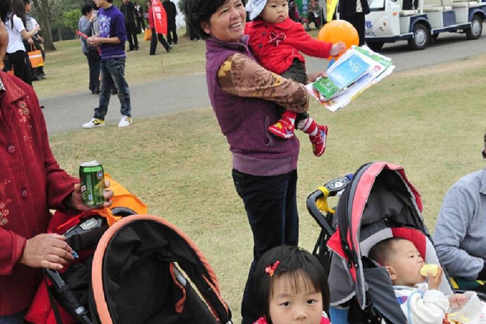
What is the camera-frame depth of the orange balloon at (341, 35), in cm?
346.1
